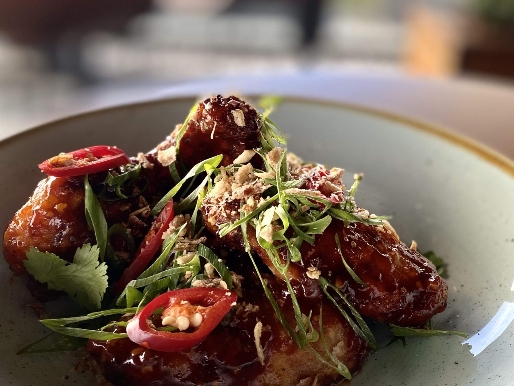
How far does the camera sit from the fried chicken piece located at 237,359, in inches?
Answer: around 13 inches
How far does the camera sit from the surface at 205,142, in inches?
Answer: around 14 inches
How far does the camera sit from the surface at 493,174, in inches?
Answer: around 15 inches
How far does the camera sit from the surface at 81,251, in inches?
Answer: around 13 inches
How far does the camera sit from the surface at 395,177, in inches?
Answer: around 15 inches
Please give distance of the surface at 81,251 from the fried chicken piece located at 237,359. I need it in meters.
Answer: around 0.07 meters
